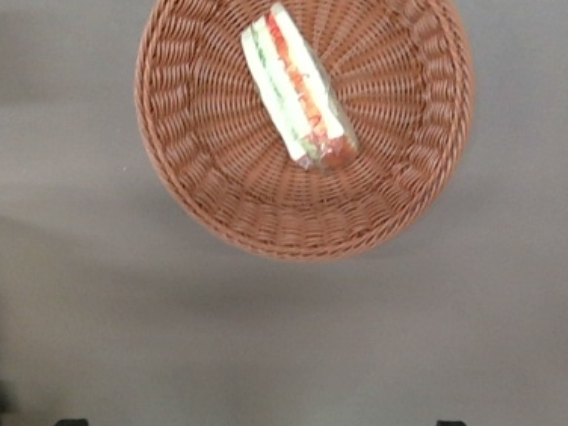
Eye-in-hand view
Given 30 centimetres, is the basket floor at x=201, y=159 nearer the camera than that? Yes or no? No.
Guess how far the spot at pixel x=413, y=162 is from the lens. Say it as you would aloud. Fifty-four centimetres.
Can you tell how far the spot at pixel x=11, y=317 is from the camera? Say it as you would aloud. Sixty-six centimetres.
what is distance of the spot at pixel x=479, y=8 to the camera
Say it as you would aloud. Fifty-three centimetres.
